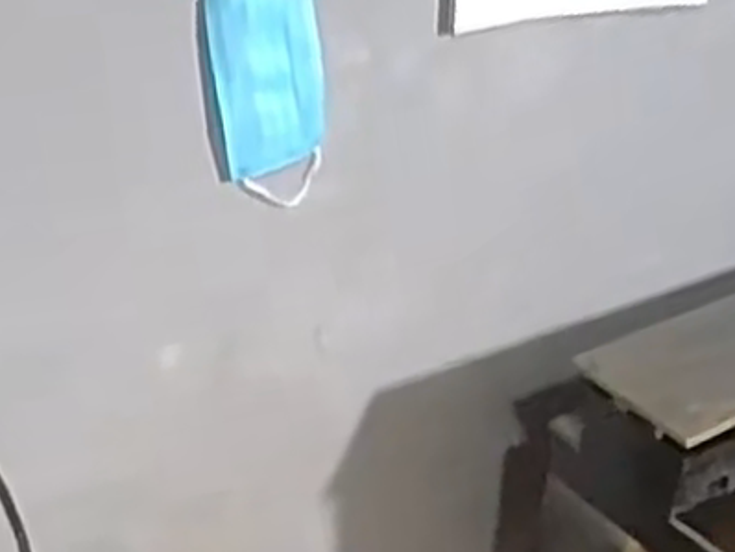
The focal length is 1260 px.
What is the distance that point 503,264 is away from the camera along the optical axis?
1344mm

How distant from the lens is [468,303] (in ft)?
4.32

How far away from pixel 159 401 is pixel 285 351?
12.8 cm

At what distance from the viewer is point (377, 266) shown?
120.5cm

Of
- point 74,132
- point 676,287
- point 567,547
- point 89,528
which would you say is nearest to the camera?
point 74,132

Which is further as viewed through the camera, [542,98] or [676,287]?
[676,287]

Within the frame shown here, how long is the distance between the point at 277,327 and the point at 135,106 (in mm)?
256

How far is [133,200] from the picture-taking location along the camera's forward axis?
1.05 meters

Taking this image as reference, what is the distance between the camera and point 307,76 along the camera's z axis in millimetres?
1062

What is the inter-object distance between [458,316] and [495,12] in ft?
1.05

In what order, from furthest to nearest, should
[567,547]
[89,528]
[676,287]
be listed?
[676,287]
[567,547]
[89,528]

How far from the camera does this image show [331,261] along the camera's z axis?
1174mm

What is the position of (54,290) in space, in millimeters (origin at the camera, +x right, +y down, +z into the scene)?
(-250, 14, 1039)

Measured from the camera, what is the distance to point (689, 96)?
59.48 inches

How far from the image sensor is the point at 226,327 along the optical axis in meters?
1.15

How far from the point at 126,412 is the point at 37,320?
0.12m

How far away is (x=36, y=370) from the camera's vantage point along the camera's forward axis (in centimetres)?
105.1

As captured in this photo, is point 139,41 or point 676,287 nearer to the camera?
point 139,41

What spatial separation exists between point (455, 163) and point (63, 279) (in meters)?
0.39

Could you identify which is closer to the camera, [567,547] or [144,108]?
[144,108]

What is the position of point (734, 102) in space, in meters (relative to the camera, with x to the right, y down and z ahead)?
(0.443, -0.210, 1.515)

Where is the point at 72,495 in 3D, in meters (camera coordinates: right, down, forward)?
(-0.253, 0.190, 1.095)

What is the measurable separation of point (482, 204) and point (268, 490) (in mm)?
358
